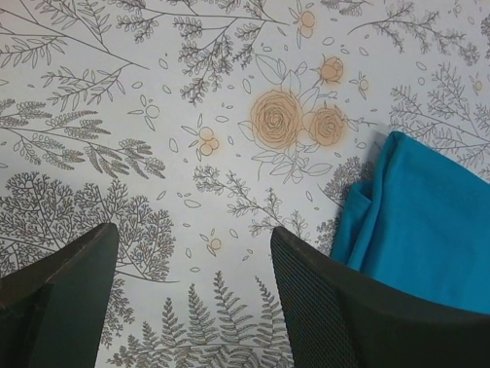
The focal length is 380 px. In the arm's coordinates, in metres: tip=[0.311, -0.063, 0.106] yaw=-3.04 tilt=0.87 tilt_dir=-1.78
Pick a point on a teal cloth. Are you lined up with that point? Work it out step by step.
Teal cloth: at (428, 228)
Where the gripper would land if lowered straight down: (142, 208)
Offset right in the picture ≈ 0.213 m
Offset up in the picture ≈ -0.020 m
Picture right, in the arm's axes = (cos(yaw), sin(yaw)) = (cos(-3.04), sin(-3.04)) = (-0.995, -0.101)
Picture up, in the arm's axes = (-sin(yaw), cos(yaw)) = (0.101, -0.995)
Move = offset right · picture right + offset up · picture up = 0.213 · (-0.995, -0.101) + (-0.020) · (0.101, -0.995) = (-0.214, -0.002) m
Target = tip + move = (0.311, -0.063) + (-0.214, -0.002) = (0.097, -0.065) m
Length of the move = √((-0.214)² + (-0.002)²) = 0.214 m
Lined up (within 0.02 m)? 0.214 ≥ 0.02, so no
